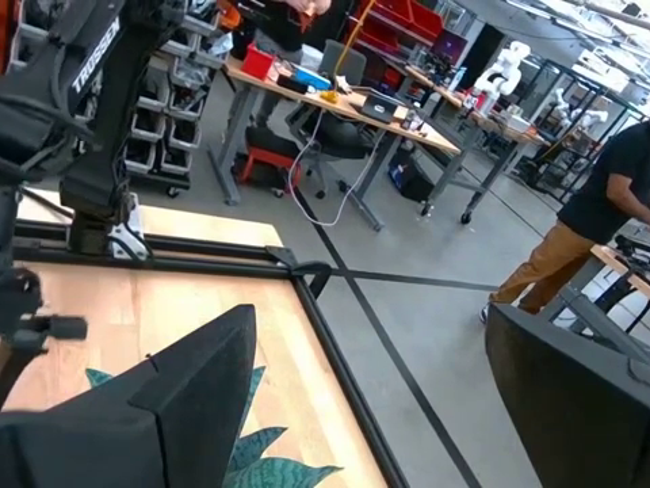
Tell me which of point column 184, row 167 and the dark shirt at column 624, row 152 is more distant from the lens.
point column 184, row 167
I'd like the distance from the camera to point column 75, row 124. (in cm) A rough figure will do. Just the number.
39
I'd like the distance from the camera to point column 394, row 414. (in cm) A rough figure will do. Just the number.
195
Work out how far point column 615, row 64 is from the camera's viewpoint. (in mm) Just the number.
4629
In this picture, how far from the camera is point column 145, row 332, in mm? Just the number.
627
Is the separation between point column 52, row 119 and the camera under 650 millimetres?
Yep
